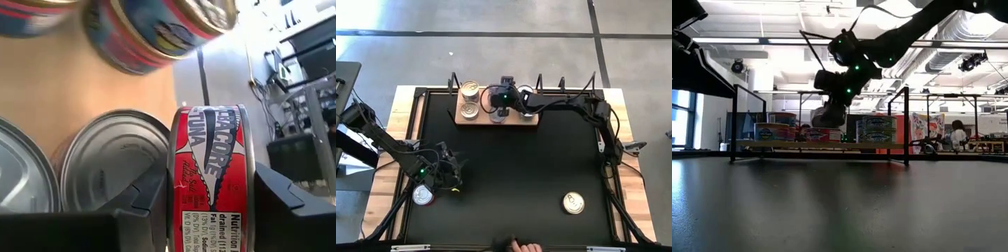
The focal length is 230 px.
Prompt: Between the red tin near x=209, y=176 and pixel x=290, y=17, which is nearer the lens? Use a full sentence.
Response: In the comparison between pixel x=290, y=17 and the red tin near x=209, y=176, the closer to the camera is the red tin near x=209, y=176.

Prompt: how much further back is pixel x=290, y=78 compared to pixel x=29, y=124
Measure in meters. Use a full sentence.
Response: Seen from the camera, pixel x=290, y=78 lies further off than pixel x=29, y=124 by about 3.06 m.

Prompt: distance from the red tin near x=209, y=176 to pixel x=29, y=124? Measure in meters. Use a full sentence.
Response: Measured point to point, the red tin near x=209, y=176 and pixel x=29, y=124 are 0.10 m apart.

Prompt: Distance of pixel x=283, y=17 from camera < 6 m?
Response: Yes

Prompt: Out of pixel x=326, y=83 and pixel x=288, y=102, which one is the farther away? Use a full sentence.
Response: When pixel x=326, y=83 and pixel x=288, y=102 are compared by camera distance, the farther is pixel x=288, y=102.

